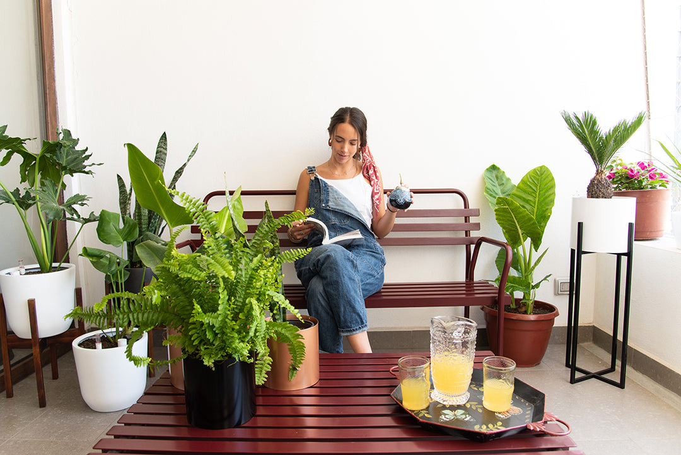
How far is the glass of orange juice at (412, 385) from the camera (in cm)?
106.0
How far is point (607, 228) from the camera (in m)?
2.16
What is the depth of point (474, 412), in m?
1.02
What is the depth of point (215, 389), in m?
1.01
